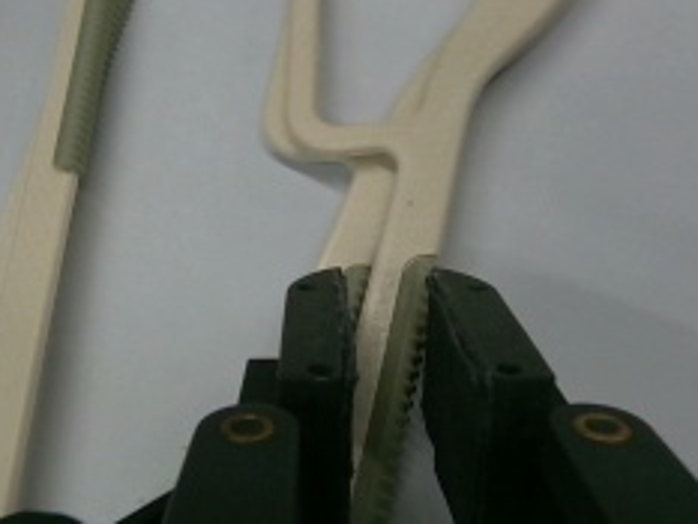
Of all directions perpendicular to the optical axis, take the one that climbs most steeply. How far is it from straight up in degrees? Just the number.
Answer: 65
